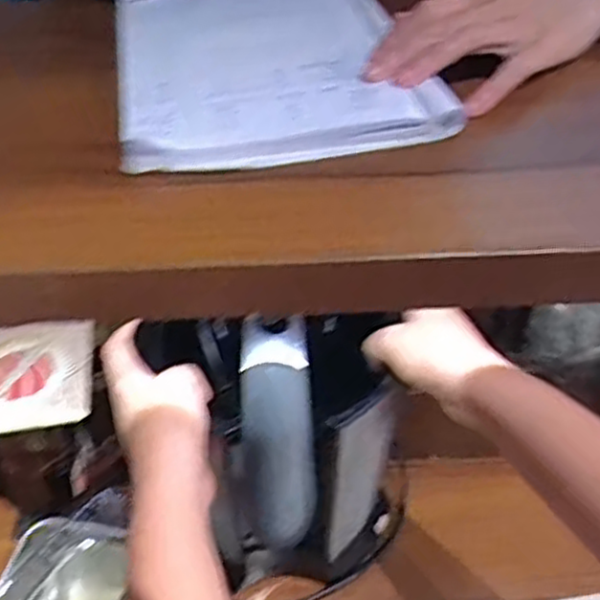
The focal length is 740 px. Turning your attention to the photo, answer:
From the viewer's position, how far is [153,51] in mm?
497

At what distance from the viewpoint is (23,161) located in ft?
1.396

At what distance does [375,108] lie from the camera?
0.425 meters

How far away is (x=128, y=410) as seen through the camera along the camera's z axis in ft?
1.384

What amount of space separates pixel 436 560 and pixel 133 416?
0.297 m

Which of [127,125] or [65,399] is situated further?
[65,399]

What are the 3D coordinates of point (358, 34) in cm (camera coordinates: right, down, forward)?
(4.0, -18.1, 50.7)

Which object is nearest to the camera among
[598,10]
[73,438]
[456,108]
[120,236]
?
[120,236]

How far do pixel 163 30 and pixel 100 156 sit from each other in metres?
0.151

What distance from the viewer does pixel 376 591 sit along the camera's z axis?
57.4 centimetres

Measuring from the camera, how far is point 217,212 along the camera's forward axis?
1.234ft

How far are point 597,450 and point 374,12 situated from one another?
33.8 centimetres

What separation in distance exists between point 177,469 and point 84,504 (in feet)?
0.672

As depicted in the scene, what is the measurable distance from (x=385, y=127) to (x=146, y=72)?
6.52 inches

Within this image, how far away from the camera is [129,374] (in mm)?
445

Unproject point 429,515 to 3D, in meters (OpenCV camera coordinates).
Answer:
(0.110, 0.184, 0.642)

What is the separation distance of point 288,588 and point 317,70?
0.377 meters

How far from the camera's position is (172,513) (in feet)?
1.227

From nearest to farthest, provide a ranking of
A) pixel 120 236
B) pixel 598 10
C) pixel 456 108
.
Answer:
pixel 120 236, pixel 456 108, pixel 598 10

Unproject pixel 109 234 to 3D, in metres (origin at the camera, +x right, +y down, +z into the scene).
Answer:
(-0.095, -0.032, 0.367)

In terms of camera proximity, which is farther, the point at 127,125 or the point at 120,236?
the point at 127,125

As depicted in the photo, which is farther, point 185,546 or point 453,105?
point 453,105

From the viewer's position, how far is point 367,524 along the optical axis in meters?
0.597
